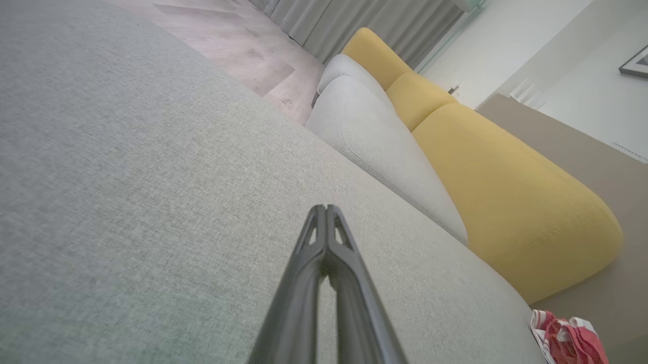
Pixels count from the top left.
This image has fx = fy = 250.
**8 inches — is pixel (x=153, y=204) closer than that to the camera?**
yes

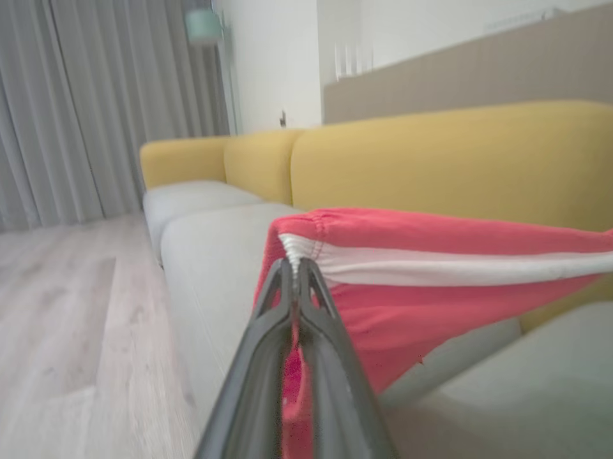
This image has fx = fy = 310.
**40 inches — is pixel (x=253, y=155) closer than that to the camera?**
no

